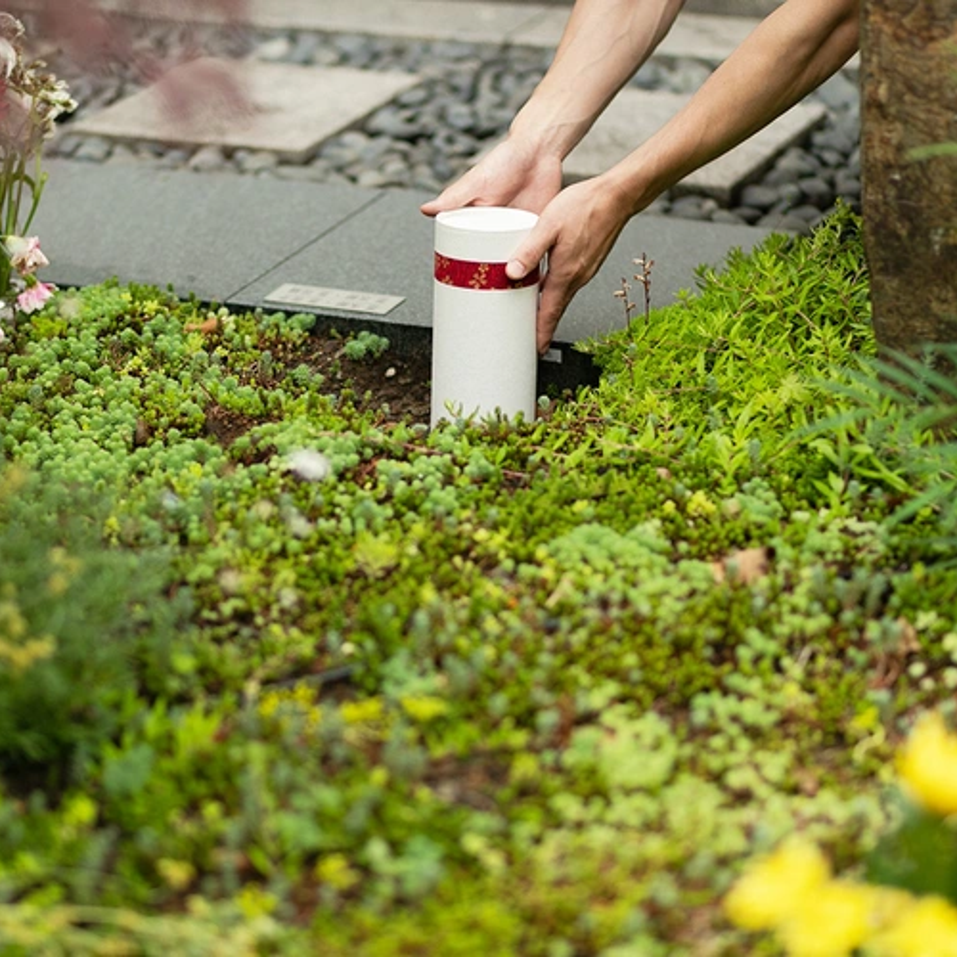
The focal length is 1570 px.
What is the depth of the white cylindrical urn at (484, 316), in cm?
267.6
